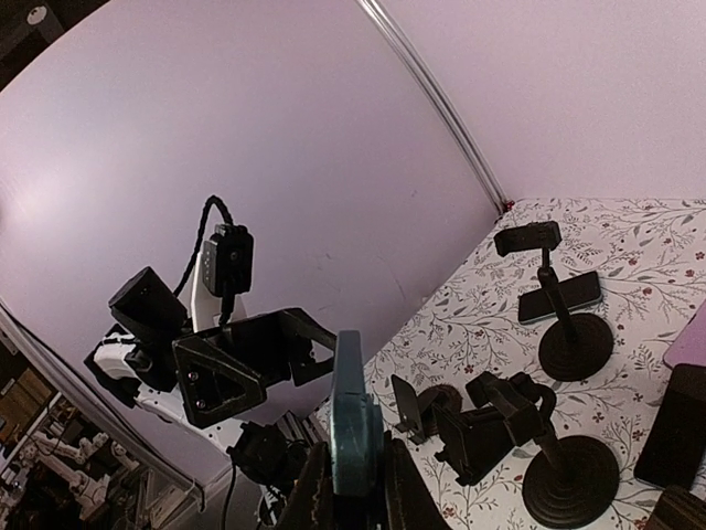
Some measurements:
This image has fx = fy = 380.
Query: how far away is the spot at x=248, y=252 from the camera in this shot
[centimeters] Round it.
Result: 29 centimeters.
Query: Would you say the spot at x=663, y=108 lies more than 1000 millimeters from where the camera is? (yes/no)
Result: No.
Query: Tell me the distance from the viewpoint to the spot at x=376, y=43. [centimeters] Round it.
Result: 77 centimeters.
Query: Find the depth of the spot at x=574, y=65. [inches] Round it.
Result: 20 inches.
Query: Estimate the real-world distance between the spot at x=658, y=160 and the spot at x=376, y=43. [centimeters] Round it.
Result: 64 centimeters.
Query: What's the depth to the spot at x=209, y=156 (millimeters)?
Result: 667 millimeters.
